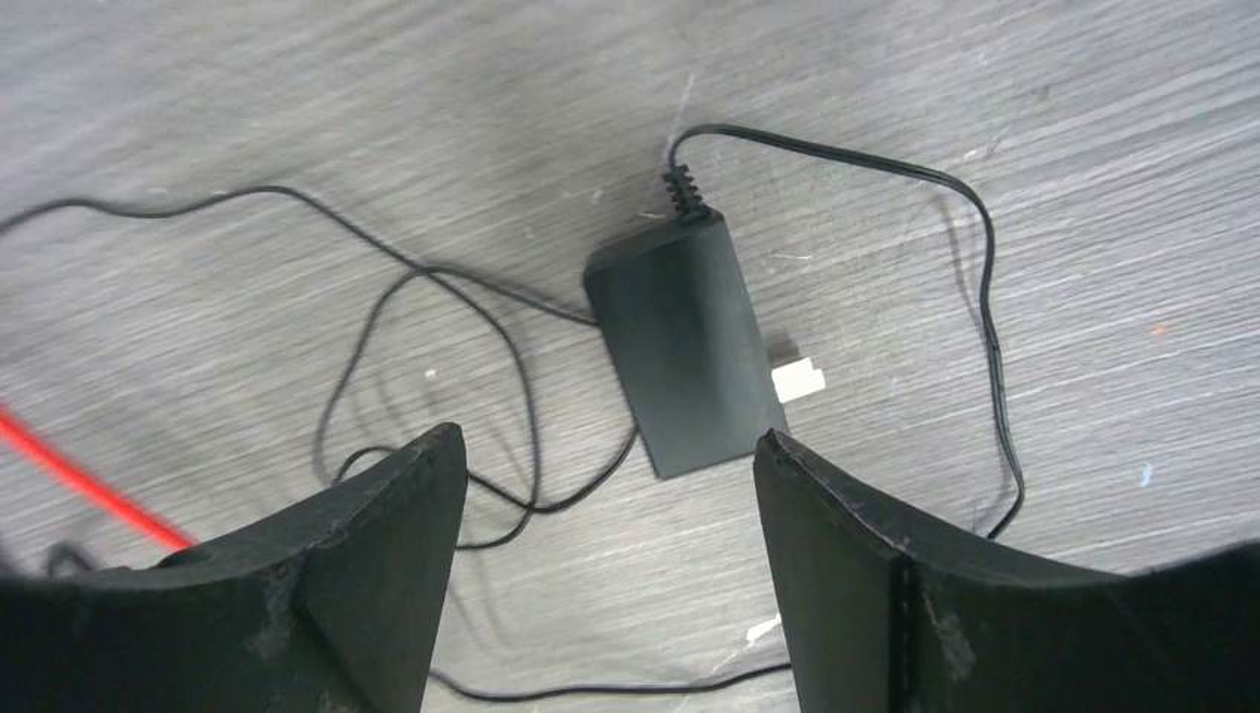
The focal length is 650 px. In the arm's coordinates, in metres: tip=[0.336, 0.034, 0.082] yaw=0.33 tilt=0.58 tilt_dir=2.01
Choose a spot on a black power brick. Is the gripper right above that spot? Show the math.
Black power brick: at (688, 358)
Spot straight below the gripper: (622, 379)
Offset right in the image ~ 0.019 m
Offset up in the image ~ 0.007 m
Image right, in the arm's axes = (cos(yaw), sin(yaw)) = (cos(0.33), sin(0.33)) = (0.946, 0.324)
Image up, in the arm's axes = (-sin(yaw), cos(yaw)) = (-0.324, 0.946)
Move = offset right * image right + offset up * image up = 0.019 * (0.946, 0.324) + 0.007 * (-0.324, 0.946) = (0.016, 0.013) m
New position = tip + move = (0.336, 0.034) + (0.016, 0.013) = (0.352, 0.047) m
Distance to move = sqrt(0.016**2 + 0.013**2) = 0.021 m
Lined up (within 0.02 m)? 0.021 >= 0.02, so no
